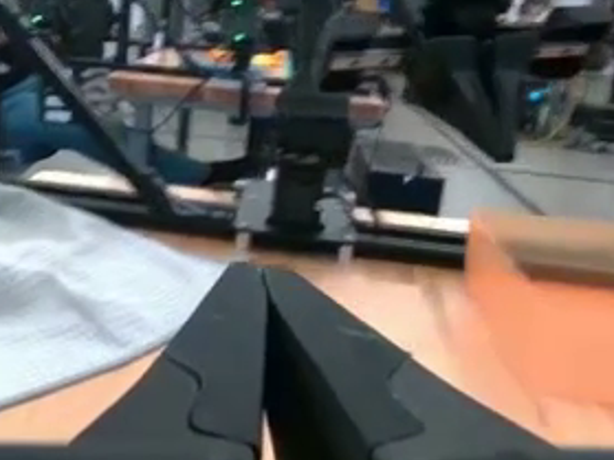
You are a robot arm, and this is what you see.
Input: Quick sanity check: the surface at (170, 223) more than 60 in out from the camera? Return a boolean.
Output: false
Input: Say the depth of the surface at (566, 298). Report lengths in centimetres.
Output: roughly 76 cm
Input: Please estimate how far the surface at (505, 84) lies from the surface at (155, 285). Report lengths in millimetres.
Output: roughly 332 mm
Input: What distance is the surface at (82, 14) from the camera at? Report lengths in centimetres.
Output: roughly 251 cm
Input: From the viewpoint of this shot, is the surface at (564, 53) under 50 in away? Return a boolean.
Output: true
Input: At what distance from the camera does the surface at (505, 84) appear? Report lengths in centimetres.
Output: roughly 47 cm
